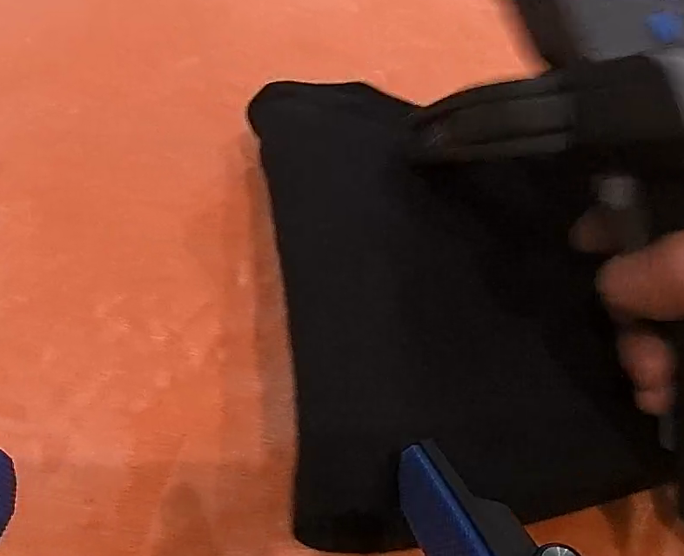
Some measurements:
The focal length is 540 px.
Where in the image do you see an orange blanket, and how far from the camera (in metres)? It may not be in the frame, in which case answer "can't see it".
x=118, y=209, 0.270 m
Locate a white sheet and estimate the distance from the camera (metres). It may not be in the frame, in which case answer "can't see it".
can't see it
